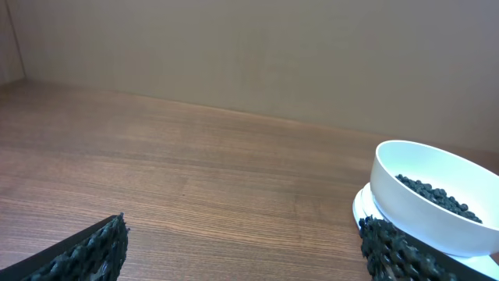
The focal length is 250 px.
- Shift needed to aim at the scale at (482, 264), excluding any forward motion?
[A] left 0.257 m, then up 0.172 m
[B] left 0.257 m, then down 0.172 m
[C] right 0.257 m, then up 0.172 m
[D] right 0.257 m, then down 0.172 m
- [D]
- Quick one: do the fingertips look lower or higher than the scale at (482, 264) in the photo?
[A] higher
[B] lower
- [A]
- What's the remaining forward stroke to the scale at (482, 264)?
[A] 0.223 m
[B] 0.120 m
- [B]
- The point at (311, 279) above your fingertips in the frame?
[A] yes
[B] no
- [B]
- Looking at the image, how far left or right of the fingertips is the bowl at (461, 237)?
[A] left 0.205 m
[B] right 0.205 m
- [B]
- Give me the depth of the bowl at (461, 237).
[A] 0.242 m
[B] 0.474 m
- [A]
